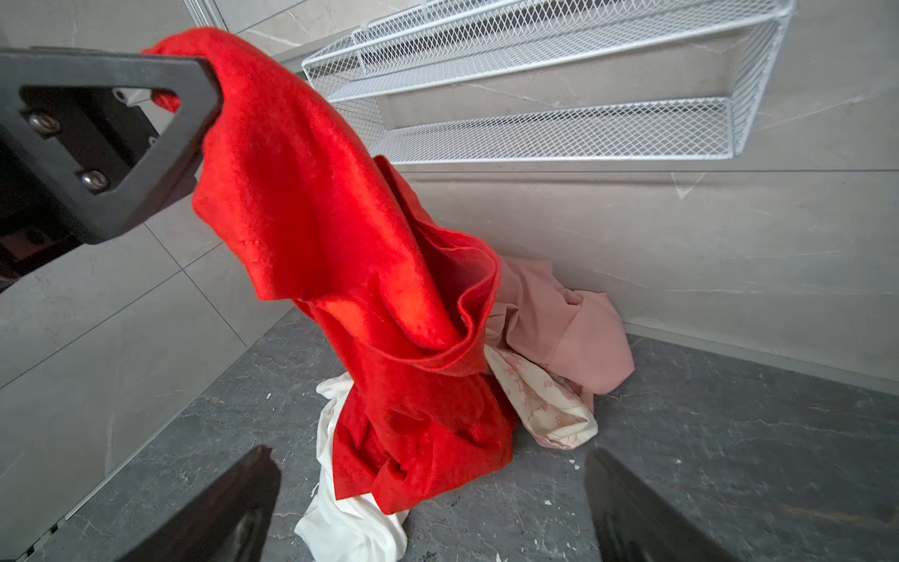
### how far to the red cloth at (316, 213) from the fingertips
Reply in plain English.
approx 0.099 metres

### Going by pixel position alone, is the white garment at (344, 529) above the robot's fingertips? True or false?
False.

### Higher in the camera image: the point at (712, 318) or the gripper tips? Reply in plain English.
In the camera image, the point at (712, 318) appears higher than the gripper tips.

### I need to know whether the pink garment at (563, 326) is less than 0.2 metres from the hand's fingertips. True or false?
false

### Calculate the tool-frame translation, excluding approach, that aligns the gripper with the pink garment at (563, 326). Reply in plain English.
It's 0.180 metres right and 0.150 metres down in the gripper's frame.

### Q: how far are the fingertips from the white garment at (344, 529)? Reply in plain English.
I estimate 0.351 metres.

